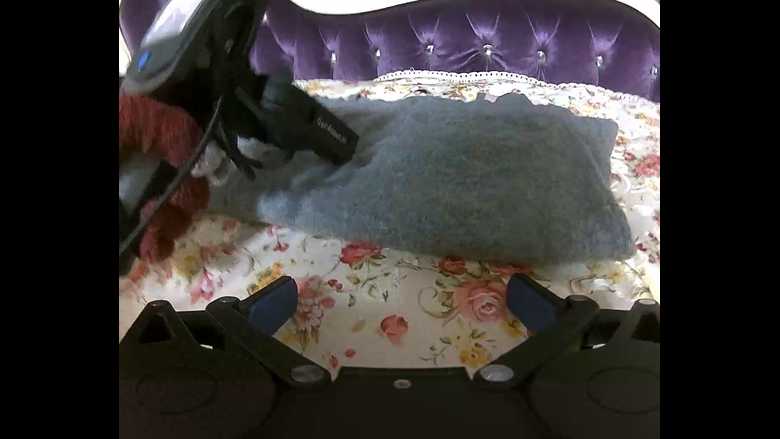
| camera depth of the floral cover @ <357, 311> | 14 centimeters. |
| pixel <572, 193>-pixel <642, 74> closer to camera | Pixel <572, 193>. |
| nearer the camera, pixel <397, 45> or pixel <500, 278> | Pixel <500, 278>. |
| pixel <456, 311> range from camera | 13 centimeters. |
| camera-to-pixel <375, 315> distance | 14 centimeters. |
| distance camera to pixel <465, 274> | 15 centimeters. |
